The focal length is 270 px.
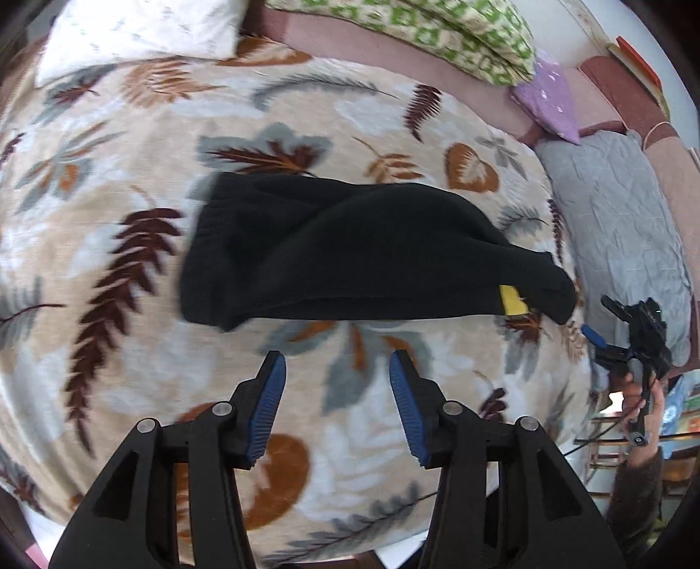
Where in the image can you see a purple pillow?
(551,101)

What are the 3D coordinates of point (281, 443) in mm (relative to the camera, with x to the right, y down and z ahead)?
(-41, 116, 172)

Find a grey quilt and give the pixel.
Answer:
(621, 228)

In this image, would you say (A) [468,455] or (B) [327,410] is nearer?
(A) [468,455]

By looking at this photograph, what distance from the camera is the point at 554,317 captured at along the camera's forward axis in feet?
1.065

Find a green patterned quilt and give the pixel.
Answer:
[437, 34]

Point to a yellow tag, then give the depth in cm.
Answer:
[512, 300], 30.2 cm

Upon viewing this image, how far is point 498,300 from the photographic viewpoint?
289 mm

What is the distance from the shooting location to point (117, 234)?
0.169 m

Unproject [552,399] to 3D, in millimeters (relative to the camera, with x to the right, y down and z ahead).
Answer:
(328, 171, 282)

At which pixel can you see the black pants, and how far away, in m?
(350,254), 0.193 m

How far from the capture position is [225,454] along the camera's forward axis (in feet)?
0.201

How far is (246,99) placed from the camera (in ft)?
0.866

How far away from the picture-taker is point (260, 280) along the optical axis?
0.171 metres

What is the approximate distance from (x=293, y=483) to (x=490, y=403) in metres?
0.223

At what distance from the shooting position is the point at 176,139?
0.710ft

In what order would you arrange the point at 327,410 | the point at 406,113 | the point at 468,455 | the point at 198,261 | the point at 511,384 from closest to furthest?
the point at 468,455
the point at 198,261
the point at 327,410
the point at 511,384
the point at 406,113

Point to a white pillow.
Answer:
[140, 34]

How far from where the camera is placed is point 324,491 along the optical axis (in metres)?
0.170

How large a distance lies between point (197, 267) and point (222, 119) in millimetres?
195

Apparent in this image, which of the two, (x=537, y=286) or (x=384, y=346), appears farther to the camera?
(x=537, y=286)

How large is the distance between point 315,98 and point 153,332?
0.339 metres

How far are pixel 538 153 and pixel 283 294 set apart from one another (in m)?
0.756
